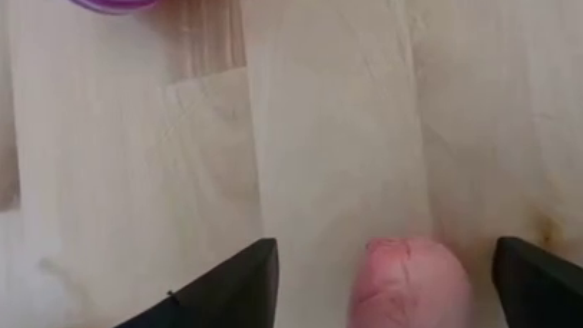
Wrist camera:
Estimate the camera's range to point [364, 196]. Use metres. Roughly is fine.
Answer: Estimated at 0.12m.
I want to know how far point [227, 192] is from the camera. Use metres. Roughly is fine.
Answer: Close to 0.14m.
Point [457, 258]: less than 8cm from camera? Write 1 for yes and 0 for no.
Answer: 0
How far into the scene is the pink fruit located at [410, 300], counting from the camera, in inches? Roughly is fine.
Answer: About 4in.
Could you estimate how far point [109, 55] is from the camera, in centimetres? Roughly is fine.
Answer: 16cm from the camera.
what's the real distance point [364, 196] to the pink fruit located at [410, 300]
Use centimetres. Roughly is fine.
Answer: roughly 3cm
